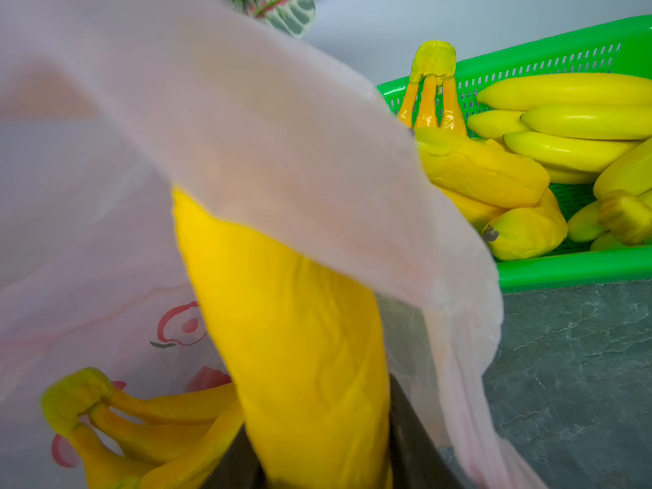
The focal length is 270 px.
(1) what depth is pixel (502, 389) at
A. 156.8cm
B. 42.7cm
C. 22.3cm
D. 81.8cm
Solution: C.
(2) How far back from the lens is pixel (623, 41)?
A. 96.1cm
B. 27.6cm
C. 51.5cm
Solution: B.
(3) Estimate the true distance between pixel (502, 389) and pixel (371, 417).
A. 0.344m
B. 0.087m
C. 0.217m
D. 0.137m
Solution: C.
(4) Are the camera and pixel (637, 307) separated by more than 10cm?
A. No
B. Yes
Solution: B.
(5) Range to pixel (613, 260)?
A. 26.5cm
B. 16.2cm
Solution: B.
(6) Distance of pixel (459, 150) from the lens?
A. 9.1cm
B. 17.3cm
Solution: B.
